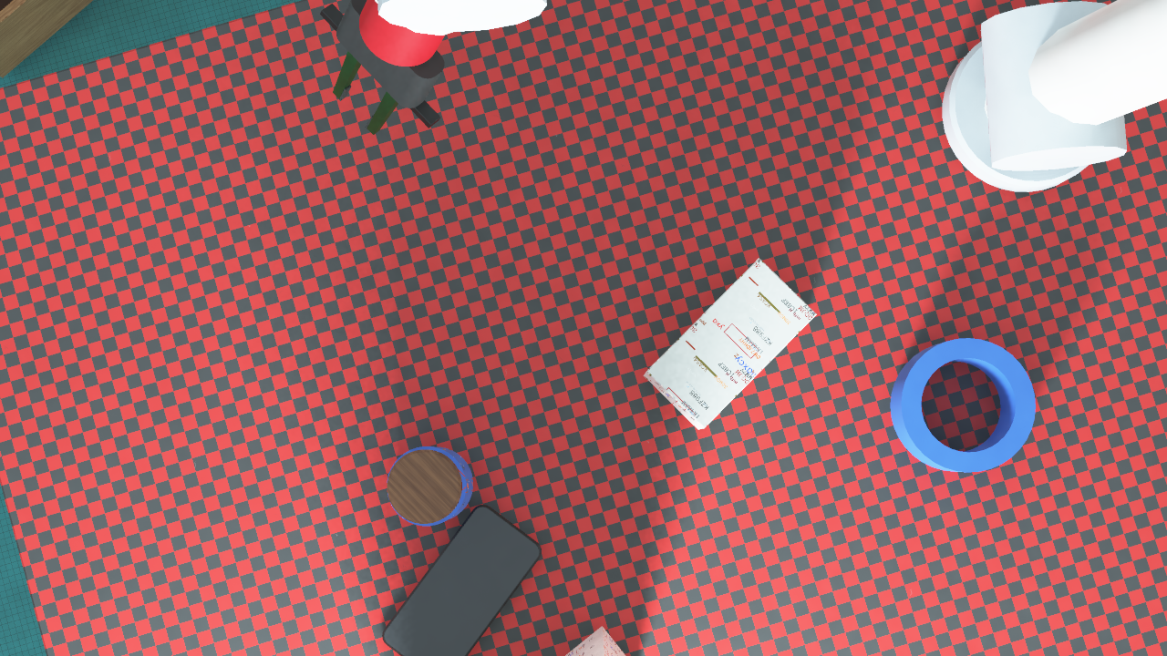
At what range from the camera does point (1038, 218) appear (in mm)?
1372

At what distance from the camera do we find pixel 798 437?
135.9 cm

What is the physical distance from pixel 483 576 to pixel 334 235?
1.023 ft

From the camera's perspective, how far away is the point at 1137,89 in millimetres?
1142

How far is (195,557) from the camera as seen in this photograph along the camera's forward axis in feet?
4.439

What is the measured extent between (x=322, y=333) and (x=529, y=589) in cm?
27.5

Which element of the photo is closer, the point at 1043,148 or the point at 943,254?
the point at 1043,148

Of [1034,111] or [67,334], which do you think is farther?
[67,334]

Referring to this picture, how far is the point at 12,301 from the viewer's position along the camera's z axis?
1.370m

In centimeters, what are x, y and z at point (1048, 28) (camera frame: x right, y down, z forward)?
(35.4, -22.8, 124.0)

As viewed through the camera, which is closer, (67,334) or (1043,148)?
(1043,148)

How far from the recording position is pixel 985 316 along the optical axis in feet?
4.482

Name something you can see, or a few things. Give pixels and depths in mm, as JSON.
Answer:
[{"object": "phone", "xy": [463, 588], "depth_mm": 1342}, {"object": "jar", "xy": [429, 485], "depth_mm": 1252}]

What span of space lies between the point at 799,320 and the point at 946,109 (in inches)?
9.05

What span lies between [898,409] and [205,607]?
0.593m

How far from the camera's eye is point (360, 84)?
1383mm

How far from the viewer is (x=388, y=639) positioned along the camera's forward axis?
1.339 meters

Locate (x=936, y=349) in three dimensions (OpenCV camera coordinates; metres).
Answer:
(0.285, 0.017, 1.316)
